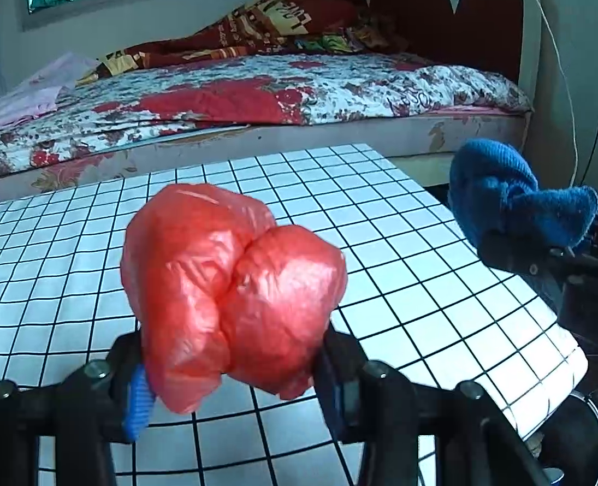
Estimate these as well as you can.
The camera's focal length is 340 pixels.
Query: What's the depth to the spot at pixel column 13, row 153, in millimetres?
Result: 446 millimetres
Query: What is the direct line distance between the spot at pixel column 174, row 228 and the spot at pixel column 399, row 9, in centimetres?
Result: 162.3 centimetres
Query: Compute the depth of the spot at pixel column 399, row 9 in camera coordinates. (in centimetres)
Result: 121.4 centimetres
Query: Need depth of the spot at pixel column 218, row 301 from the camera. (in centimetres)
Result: 8.5 centimetres
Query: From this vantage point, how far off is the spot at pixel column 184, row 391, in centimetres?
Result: 7.7 centimetres
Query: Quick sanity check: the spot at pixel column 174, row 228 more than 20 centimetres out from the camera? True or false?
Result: False
